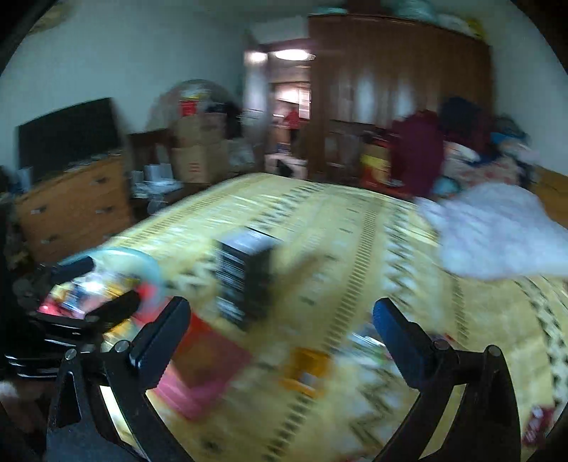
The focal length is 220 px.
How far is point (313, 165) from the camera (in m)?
2.07
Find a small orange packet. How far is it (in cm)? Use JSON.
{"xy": [306, 368], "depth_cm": 32.5}
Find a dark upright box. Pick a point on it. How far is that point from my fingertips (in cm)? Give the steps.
Where the fingertips would meet: pixel (285, 296), depth: about 12.9 cm
Dark upright box: pixel (245, 277), depth: about 35.4 cm
Ahead = object depth - fingertip depth = 35.4 - 12.9 = 22.5 cm
Right of the fingertips: about -6.5 cm
Down from the fingertips: about 3.1 cm
Total distance = sqrt(ahead^2 + right^2 + down^2) = sqrt(22.5^2 + (-6.5)^2 + 3.1^2) = 23.6 cm
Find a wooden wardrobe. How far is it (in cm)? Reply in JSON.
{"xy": [398, 88], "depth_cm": 139.6}
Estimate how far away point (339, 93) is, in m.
1.66
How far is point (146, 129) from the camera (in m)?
1.39
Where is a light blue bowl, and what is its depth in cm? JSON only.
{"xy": [120, 259], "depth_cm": 41.8}
